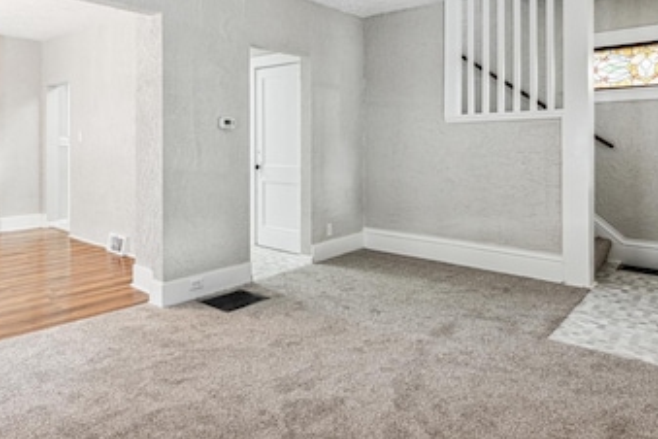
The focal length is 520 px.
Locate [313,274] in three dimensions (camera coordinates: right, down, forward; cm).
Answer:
(-17, 47, 484)

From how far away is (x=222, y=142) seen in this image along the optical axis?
4159 millimetres

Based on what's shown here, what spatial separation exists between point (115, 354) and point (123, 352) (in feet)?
0.15

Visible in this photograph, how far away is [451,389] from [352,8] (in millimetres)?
3966

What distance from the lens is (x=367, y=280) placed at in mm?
4682

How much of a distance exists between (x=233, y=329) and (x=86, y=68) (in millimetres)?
4264

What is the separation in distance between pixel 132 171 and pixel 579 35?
14.3ft

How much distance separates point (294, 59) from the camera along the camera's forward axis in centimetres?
523

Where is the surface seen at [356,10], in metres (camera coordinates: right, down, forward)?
(0.27, -2.24, 5.35)

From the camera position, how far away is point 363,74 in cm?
580

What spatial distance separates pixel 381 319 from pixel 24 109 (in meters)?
5.88

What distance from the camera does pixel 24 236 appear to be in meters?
6.50

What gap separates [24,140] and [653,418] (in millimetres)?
7338

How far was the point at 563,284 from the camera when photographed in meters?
4.65

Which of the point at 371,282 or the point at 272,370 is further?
the point at 371,282

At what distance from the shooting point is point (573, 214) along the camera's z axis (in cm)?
456

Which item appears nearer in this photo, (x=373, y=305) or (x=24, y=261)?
(x=373, y=305)

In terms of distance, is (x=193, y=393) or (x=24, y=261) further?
(x=24, y=261)

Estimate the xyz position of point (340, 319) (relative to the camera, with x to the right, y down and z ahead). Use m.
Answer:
(0.05, 0.65, 3.67)

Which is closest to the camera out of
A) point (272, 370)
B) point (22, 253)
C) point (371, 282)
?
point (272, 370)

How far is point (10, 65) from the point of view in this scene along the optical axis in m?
6.47

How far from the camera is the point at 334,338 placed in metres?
3.32

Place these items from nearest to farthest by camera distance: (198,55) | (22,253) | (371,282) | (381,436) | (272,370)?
(381,436) → (272,370) → (198,55) → (371,282) → (22,253)
